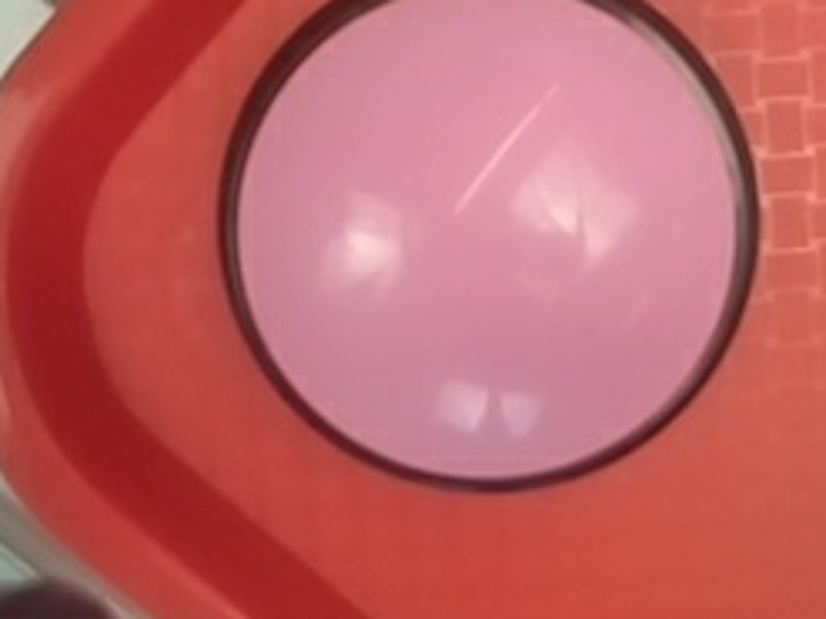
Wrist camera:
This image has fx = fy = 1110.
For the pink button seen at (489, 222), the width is 0.074 m.
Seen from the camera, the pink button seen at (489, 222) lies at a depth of 0.151 m.
